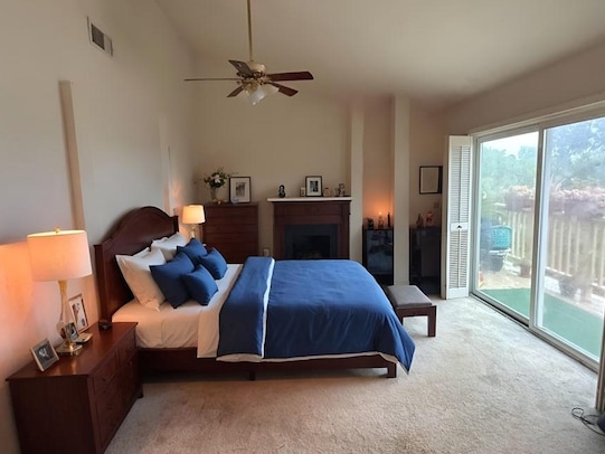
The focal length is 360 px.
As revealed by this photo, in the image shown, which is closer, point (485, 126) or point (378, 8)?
point (378, 8)

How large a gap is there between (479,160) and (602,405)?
324cm

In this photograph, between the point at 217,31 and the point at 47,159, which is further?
the point at 217,31

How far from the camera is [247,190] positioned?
5594mm

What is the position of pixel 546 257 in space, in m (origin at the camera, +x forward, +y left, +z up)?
(3.47, -2.46, -0.31)

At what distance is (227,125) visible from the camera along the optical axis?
18.3 ft

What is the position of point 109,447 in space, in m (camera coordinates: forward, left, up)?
(2.21, 1.17, -1.34)

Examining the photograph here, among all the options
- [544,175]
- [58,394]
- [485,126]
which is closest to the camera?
[58,394]

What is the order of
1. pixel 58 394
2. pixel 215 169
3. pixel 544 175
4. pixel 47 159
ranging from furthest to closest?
pixel 215 169 → pixel 544 175 → pixel 47 159 → pixel 58 394

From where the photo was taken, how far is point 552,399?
97.5 inches

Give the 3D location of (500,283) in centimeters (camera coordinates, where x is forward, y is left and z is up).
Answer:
(439, -251, -72)

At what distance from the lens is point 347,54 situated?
13.4 ft

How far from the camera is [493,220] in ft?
14.7

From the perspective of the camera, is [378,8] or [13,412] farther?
[378,8]

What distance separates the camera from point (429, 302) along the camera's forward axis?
3597 millimetres

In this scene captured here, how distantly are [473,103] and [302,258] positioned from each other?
3.23 meters

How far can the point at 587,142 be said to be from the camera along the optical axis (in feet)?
9.65

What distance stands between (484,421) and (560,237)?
1.98m

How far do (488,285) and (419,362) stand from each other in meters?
2.20

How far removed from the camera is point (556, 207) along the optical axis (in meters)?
3.32

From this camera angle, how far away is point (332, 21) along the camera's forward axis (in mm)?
3449

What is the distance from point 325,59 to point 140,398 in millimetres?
3995

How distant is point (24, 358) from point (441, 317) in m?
3.81
